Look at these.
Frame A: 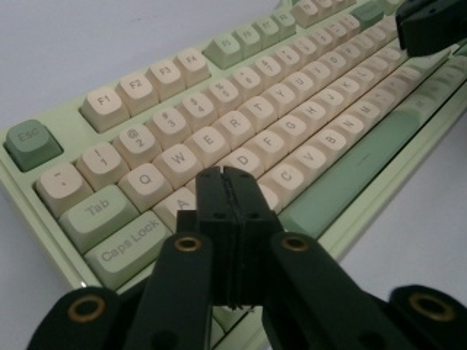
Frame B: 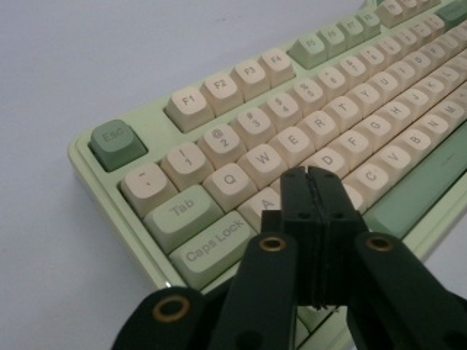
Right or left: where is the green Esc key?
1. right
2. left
2
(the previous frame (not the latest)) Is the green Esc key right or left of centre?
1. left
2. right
1
